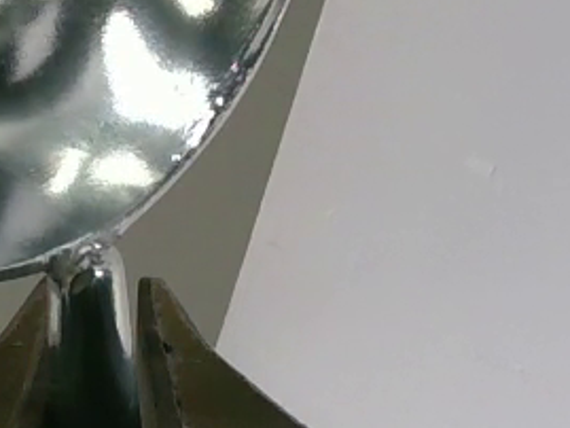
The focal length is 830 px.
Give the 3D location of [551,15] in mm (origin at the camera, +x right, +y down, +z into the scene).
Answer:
(174, -132, 585)

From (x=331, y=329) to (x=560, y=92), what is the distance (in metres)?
0.301

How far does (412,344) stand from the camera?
73.7 centimetres

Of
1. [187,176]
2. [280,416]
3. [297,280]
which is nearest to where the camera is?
[280,416]

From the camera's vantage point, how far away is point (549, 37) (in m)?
0.589

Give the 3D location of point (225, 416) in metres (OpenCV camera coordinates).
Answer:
(-0.006, 0.021, 0.086)

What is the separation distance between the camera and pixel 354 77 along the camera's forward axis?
2.247 feet

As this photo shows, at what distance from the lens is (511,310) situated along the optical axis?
0.671 m

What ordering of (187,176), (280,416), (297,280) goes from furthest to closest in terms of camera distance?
1. (297,280)
2. (187,176)
3. (280,416)

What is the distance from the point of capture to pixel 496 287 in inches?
26.50

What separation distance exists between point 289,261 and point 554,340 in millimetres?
236

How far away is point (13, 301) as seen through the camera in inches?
22.05

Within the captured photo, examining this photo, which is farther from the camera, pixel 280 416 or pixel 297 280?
pixel 297 280

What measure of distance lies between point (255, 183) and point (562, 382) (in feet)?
0.946

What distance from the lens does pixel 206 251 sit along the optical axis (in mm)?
750

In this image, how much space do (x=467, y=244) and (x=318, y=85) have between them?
17.3 centimetres

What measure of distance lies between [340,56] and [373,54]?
0.101 feet

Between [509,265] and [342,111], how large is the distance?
17.6 centimetres

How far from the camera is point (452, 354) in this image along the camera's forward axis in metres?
0.716

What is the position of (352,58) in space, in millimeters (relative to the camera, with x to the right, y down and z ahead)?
(52, -125, 680)

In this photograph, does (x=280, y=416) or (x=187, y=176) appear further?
(x=187, y=176)

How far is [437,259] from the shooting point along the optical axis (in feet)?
2.279
